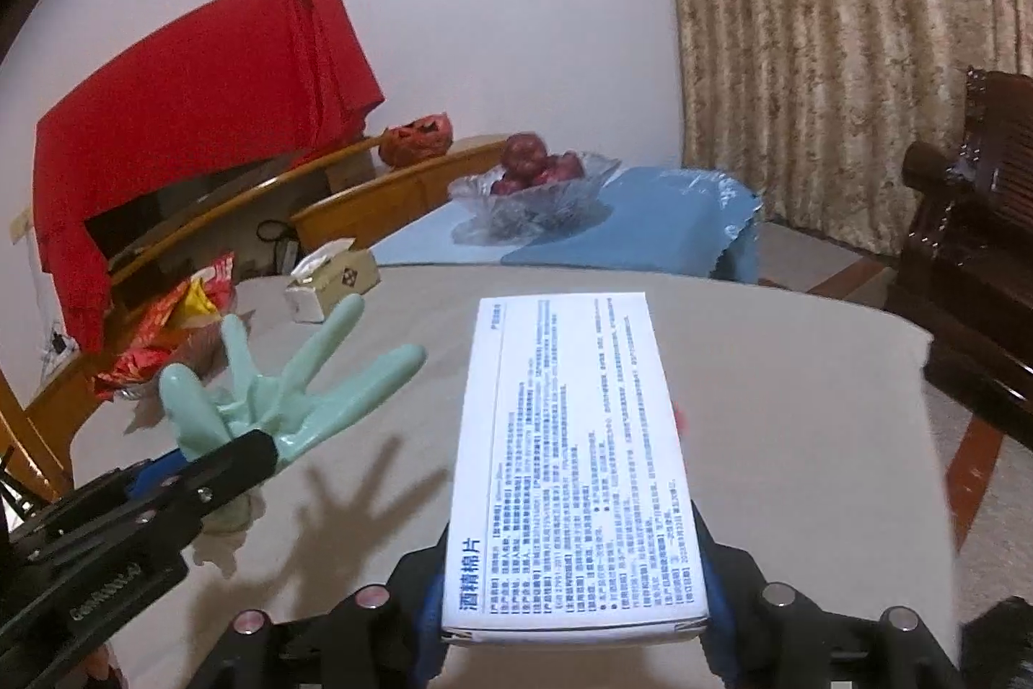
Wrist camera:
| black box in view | nope |
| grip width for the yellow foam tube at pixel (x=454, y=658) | yellow foam tube not visible |
